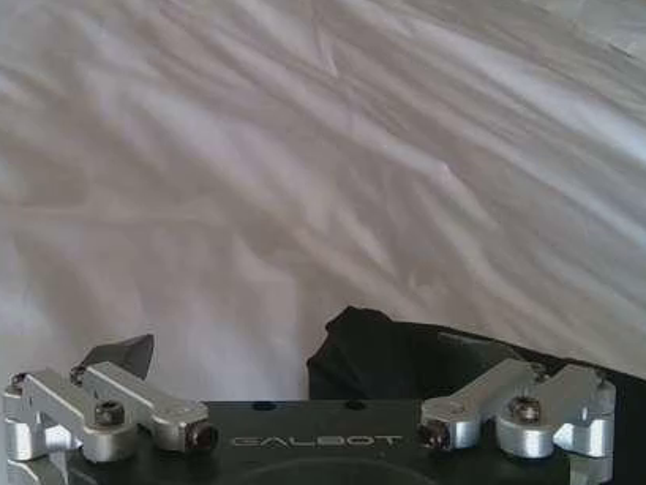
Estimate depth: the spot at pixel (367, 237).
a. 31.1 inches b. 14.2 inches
b.
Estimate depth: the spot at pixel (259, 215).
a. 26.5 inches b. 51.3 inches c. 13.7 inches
c.
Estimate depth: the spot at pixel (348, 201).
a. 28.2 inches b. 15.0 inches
b.
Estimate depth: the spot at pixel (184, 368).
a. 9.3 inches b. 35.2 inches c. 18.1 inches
a.
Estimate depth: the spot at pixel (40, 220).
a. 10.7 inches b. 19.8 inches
a.
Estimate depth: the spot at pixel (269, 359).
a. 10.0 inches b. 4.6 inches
a.
